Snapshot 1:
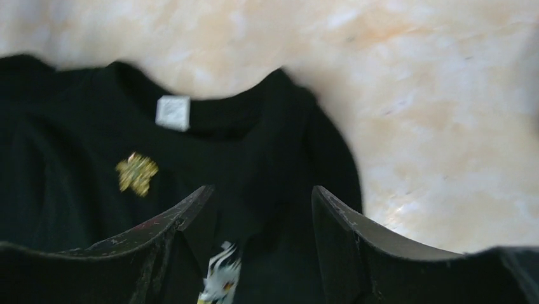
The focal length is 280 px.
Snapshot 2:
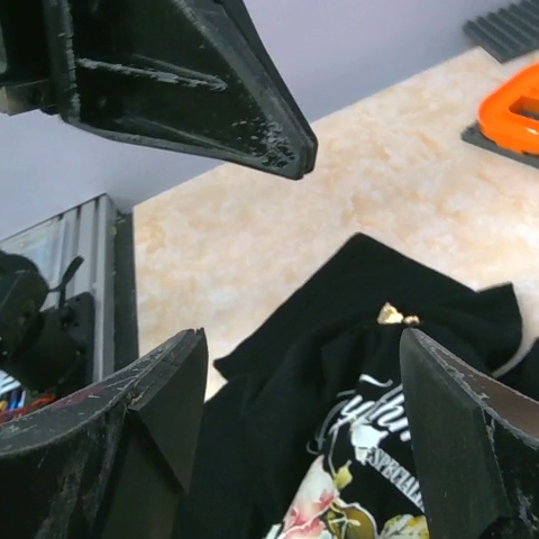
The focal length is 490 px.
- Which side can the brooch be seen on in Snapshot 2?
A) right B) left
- A
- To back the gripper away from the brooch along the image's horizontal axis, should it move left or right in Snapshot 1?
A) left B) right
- B
